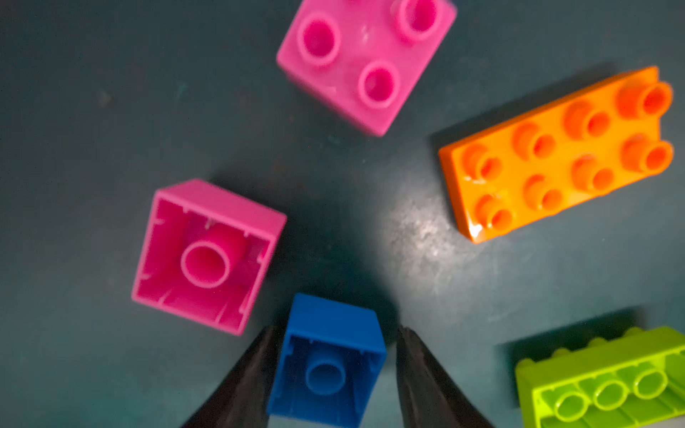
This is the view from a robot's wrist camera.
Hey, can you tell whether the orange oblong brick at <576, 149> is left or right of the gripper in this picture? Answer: Right
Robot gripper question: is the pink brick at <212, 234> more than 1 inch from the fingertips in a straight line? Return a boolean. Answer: True
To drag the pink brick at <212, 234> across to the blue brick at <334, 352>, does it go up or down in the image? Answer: Down
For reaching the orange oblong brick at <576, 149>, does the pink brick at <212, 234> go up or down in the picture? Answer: Up
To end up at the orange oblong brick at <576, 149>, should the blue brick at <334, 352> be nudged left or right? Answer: Right
